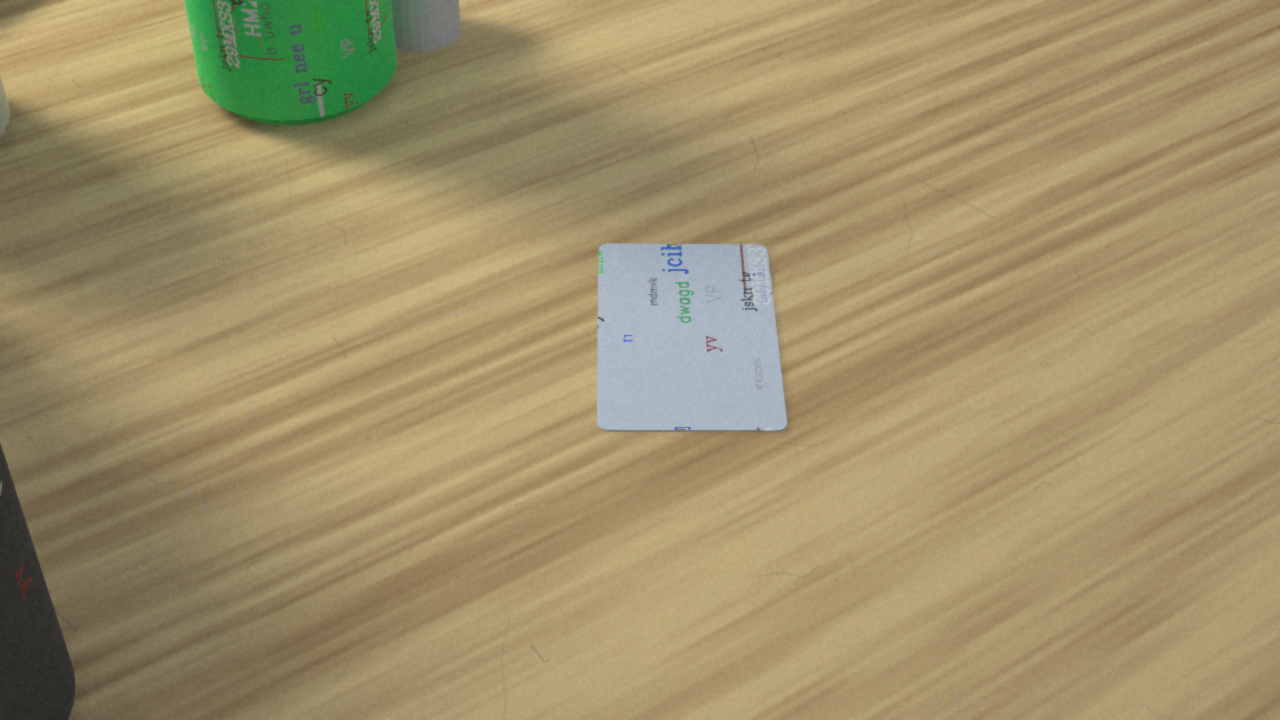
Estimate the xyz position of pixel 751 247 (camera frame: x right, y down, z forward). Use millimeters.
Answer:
(36, -36, 542)

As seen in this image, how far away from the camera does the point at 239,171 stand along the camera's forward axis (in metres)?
0.570

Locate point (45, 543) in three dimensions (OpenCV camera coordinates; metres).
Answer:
(-0.155, 0.048, 0.443)

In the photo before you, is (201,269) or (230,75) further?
(230,75)

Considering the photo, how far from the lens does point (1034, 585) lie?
43.8cm

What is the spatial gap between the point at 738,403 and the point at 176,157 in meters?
0.221

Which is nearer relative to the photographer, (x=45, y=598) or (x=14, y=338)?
(x=45, y=598)

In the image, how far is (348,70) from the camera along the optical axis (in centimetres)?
57.9

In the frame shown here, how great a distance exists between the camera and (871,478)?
466 mm

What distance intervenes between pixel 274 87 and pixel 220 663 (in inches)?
9.11

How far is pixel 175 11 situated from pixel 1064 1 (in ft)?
1.131

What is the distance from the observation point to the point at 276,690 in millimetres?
409

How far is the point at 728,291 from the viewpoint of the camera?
20.67 inches

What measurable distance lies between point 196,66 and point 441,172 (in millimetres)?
100

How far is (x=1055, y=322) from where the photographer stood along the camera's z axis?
1.699 feet

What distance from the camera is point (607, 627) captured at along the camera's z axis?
0.425m

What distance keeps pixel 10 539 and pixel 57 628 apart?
4.1 centimetres

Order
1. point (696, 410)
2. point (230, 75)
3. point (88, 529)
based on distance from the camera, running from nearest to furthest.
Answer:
1. point (88, 529)
2. point (696, 410)
3. point (230, 75)

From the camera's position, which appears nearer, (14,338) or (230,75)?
(14,338)

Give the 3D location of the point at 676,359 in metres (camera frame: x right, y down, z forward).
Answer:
(0.011, 0.000, 0.501)

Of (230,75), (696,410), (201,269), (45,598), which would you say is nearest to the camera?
(45,598)

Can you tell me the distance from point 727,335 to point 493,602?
0.122 meters

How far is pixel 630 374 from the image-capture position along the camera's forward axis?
49.5cm
